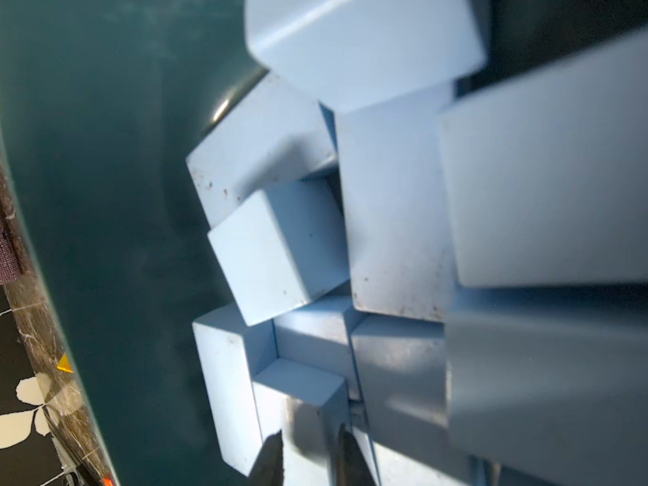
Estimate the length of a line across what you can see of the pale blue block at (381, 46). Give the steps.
Physical span ≈ 3.8 cm
Edges: (247, 46), (487, 46)
Span in pixels = 487 − 247 = 240 px
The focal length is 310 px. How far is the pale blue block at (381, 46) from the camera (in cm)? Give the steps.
Distance from the camera = focal length × physical span / span in pixels = 310 × 3.8 / 240 = 4.9 cm
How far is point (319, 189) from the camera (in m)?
0.093
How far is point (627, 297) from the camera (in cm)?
5.1
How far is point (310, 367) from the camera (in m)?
0.106
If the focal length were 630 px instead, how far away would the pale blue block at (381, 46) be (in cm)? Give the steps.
Distance from the camera = focal length × physical span / span in pixels = 630 × 3.8 / 240 = 10.0 cm
